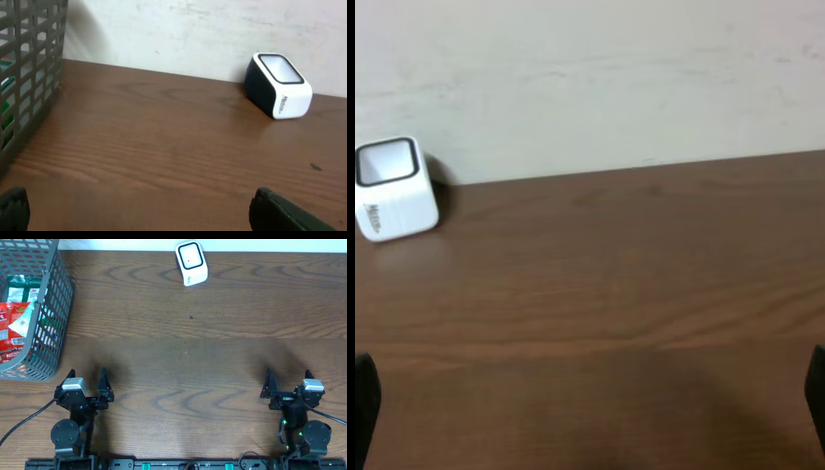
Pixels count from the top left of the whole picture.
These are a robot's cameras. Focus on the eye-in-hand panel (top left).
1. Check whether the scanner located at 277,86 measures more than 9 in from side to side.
No
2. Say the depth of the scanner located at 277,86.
~18.7 in
